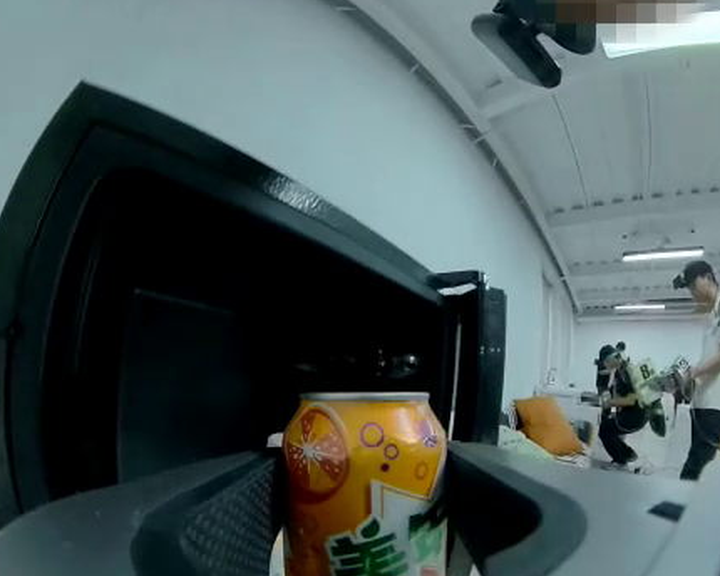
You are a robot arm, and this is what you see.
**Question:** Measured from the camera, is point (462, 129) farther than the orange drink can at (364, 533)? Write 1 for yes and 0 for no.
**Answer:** 1

